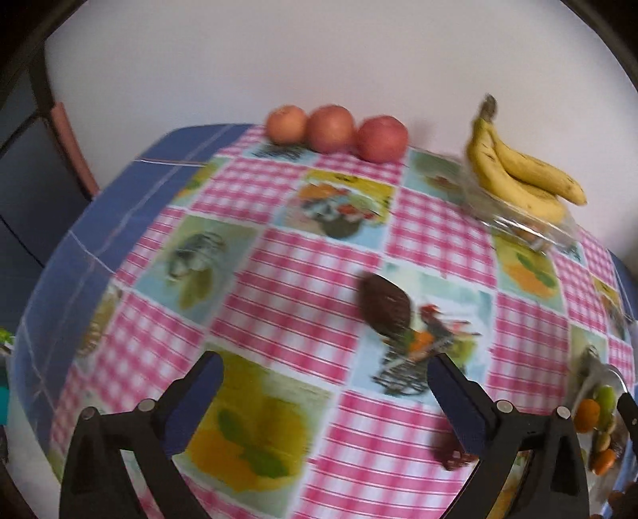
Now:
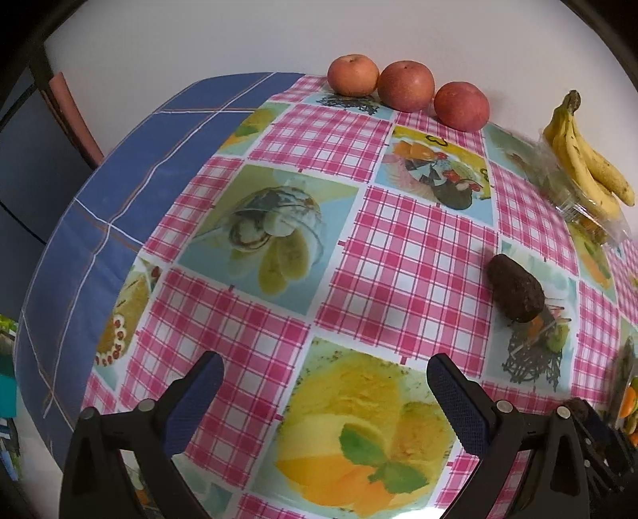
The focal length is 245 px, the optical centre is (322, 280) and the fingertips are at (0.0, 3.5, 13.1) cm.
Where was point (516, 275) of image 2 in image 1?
[377, 292]
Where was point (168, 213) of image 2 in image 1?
[133, 251]
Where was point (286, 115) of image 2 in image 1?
[225, 169]
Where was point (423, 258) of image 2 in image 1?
[297, 283]
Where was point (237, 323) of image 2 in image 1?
[163, 329]
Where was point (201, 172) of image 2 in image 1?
[157, 220]
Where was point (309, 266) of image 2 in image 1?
[211, 291]
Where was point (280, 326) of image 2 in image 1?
[188, 333]
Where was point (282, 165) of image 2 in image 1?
[211, 214]
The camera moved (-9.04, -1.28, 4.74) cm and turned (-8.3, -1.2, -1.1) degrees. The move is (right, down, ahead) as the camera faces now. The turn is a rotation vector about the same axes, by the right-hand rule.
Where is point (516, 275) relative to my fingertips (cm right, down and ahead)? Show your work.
In image 1: (377, 292)
Lens distortion: too large to triangulate
Depth by eye: about 13.3 cm
Right of the camera: about 13.6 cm
Down from the camera: about -0.4 cm
From the fingertips = (right, down, depth) - fingertips = (13.6, -0.4, 13.3) - (0.0, 3.5, 13.1) = (13.6, -3.9, 0.2) cm
Would the fingertips close on that exact spot? no
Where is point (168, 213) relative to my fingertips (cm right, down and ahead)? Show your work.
In image 1: (133, 251)
Lens distortion: too large to triangulate
Depth by eye: about 19.2 cm
Right of the camera: about -14.5 cm
Down from the camera: about -6.3 cm
From the fingertips = (right, down, depth) - fingertips = (-14.5, -6.3, 19.2) - (0.0, 3.5, 13.1) = (-14.5, -9.8, 6.1) cm
Would the fingertips close on that exact spot? no
